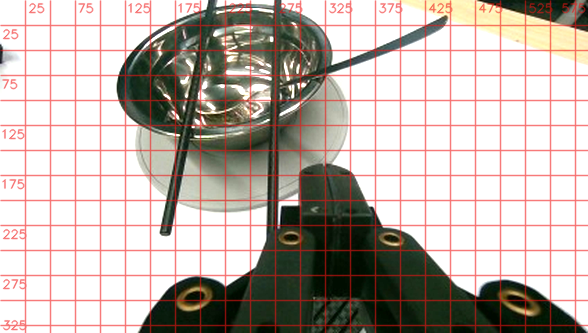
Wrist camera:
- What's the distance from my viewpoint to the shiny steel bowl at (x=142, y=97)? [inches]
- 7.5 in
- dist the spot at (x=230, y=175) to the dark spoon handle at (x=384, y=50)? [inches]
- 4.6 in
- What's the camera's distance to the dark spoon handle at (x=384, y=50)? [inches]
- 5.8 in
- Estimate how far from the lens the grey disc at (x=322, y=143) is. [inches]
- 8.3 in
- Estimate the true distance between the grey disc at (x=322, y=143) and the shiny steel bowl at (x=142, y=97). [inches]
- 4.8 in
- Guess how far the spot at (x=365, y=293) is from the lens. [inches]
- 3.0 in
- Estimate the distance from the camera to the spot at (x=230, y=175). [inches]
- 7.8 in
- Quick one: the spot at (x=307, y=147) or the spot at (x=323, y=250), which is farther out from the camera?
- The spot at (x=307, y=147)
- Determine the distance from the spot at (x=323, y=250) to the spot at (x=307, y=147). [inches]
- 5.3 in
